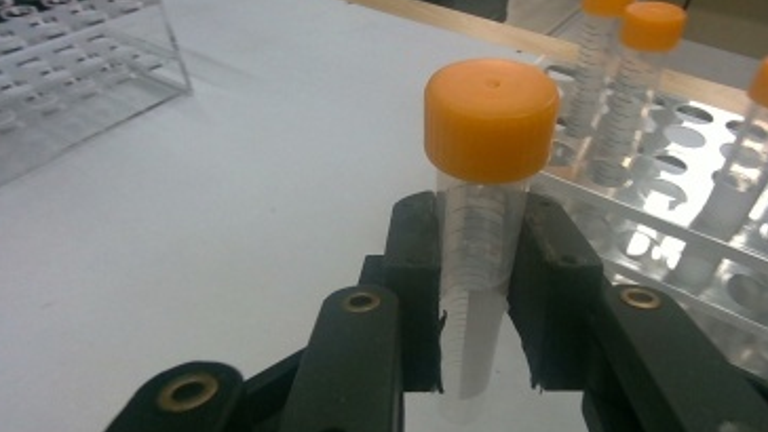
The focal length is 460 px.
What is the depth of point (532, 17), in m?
2.31
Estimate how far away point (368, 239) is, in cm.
25.4
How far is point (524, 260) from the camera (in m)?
0.09
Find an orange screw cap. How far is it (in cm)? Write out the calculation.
Pixel: (653, 24)
Edges: (623, 27), (682, 27)
Span in pixels = 682 - 623 = 59 px
True span ≈ 2.0 cm
Distance = focal length · true span / span in pixels = 460 · 2.0 / 59 = 15.6 cm
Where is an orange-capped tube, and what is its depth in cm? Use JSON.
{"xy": [492, 97], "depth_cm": 6.4}
